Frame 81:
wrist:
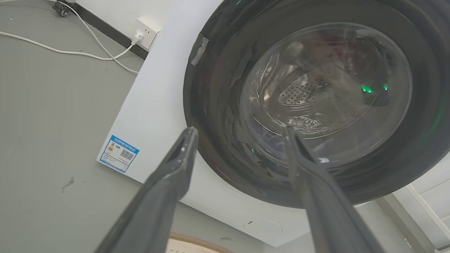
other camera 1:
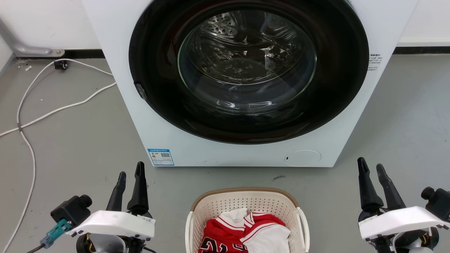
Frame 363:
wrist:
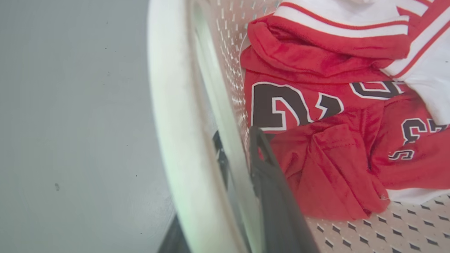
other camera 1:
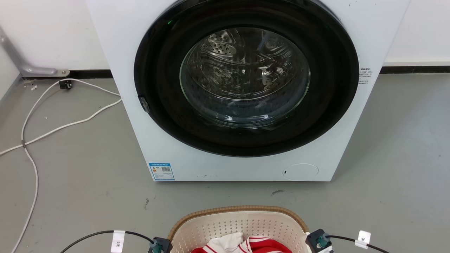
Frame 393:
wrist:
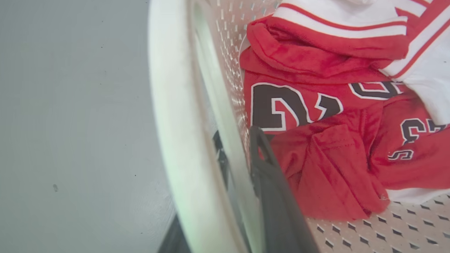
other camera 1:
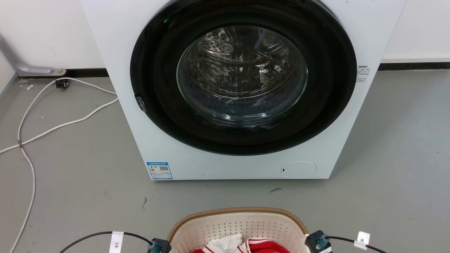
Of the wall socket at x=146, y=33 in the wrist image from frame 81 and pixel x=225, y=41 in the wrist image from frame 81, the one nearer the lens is pixel x=225, y=41 in the wrist image from frame 81.
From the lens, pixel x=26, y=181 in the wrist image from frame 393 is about 24.7 centimeters away.
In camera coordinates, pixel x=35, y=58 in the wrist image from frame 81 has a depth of 71.6 centimeters.
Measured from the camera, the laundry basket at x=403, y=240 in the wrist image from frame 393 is 13.9 centimeters away.
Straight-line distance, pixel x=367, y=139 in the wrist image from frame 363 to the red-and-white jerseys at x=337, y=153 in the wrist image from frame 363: 3.1 centimeters.
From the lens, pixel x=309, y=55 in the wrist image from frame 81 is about 36.4 centimeters away.
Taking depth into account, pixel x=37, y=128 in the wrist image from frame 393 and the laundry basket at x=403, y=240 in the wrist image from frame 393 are 35.1 centimeters apart.
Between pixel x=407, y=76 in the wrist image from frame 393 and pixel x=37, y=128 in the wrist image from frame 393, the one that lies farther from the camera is pixel x=37, y=128 in the wrist image from frame 393.
